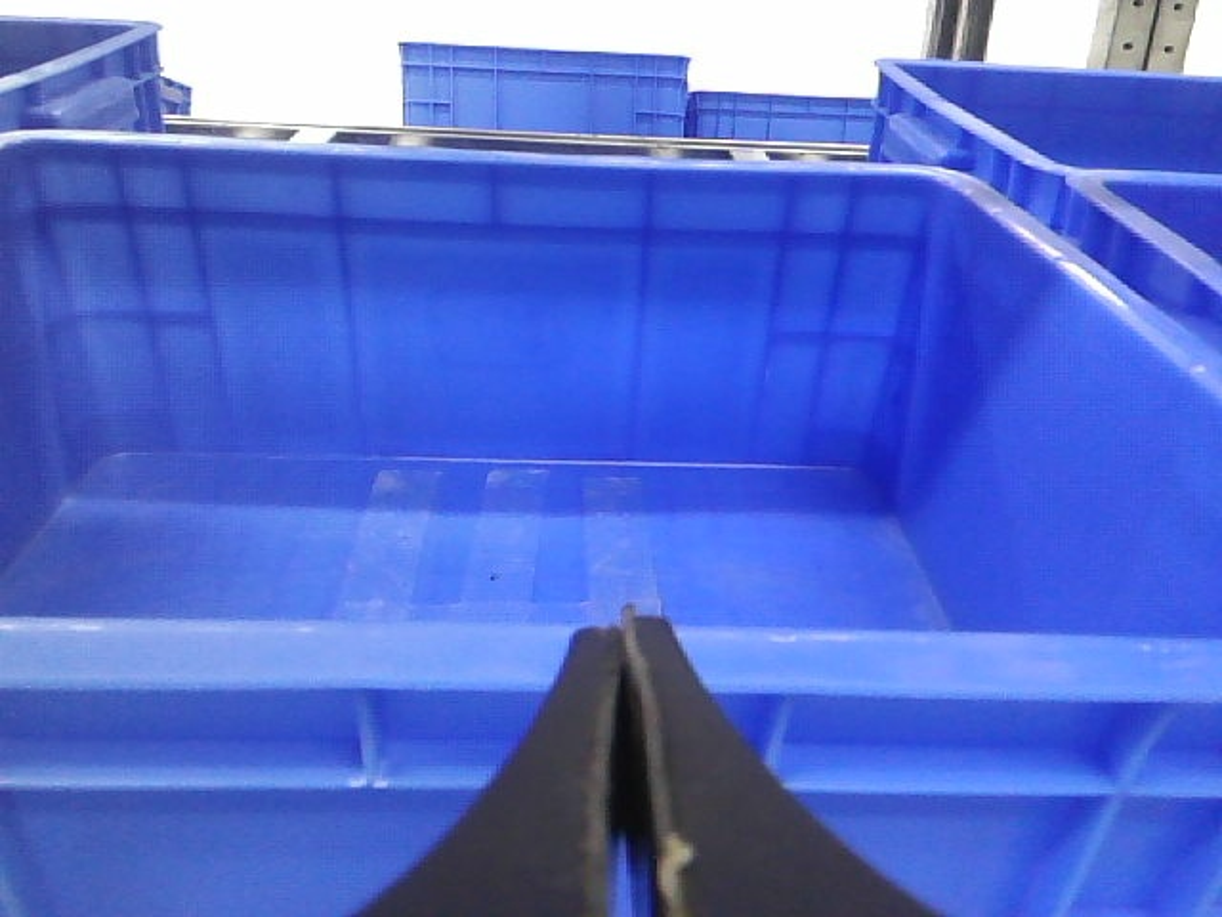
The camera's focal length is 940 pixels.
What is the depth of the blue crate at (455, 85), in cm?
141.8
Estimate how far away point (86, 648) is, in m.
0.15
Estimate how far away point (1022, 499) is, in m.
0.34
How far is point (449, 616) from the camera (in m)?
0.40
